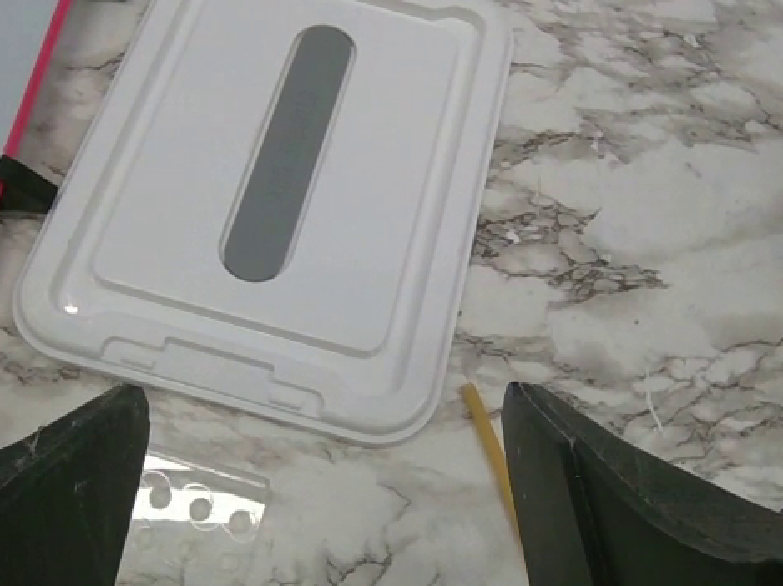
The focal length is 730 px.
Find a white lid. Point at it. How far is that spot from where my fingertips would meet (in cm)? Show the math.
Where the fingertips would meet: at (328, 401), depth ≈ 14.9 cm
White lid: at (251, 257), depth ≈ 36.7 cm
Forward = object depth − fingertip depth = 36.7 − 14.9 = 21.8 cm
Right of the fingertips ≈ -5.0 cm
Down from the fingertips ≈ -4.5 cm
Straight-line distance = √(forward² + right² + down²) = √(21.8² + (-5.0)² + (-4.5)²) = 22.8 cm
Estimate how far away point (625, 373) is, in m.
0.384
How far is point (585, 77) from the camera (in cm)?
45.4
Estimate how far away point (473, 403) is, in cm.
36.7
